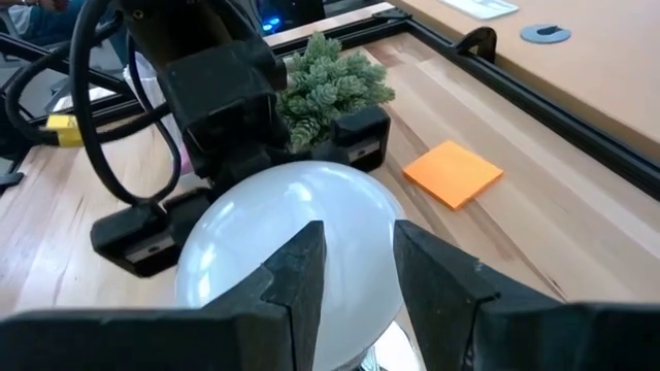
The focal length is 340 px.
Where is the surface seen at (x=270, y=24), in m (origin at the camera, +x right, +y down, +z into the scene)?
(-0.368, -0.972, 2.064)

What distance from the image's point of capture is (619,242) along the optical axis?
28.6cm

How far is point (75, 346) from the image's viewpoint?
0.112ft

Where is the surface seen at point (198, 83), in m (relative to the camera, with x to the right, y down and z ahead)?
(-0.063, -0.047, 0.161)

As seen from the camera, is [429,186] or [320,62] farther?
[429,186]

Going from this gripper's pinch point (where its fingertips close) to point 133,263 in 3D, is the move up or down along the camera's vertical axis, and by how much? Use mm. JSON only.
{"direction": "down", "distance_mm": 28}

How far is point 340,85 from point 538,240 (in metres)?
0.228

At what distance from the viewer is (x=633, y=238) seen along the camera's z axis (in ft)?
0.939

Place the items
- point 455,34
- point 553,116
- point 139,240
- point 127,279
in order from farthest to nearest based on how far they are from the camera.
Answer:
point 455,34
point 553,116
point 127,279
point 139,240

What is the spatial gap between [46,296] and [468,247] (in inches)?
16.50

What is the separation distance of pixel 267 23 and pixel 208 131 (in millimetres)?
2138

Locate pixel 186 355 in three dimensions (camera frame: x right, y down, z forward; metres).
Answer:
(-0.015, 0.018, 0.035)

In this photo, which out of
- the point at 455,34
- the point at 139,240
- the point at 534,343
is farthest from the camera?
the point at 455,34

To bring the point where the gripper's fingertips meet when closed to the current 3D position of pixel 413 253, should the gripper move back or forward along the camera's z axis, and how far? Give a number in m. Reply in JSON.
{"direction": "back", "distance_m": 0.022}

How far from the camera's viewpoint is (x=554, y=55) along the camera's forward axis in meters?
0.508

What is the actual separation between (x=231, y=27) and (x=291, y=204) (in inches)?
4.91

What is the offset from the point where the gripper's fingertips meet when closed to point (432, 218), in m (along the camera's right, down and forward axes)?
(0.091, 0.019, 0.224)

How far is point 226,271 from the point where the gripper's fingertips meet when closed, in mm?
60

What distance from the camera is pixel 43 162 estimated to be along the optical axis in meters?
0.519

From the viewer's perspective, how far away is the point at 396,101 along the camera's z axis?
0.485 metres

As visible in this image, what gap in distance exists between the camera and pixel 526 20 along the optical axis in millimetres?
603

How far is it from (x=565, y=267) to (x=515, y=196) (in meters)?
0.082

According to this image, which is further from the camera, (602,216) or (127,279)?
(127,279)

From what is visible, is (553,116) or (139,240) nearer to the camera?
(139,240)

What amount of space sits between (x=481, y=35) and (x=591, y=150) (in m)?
0.250

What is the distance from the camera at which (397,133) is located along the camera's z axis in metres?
0.434

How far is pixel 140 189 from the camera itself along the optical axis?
1.431 feet
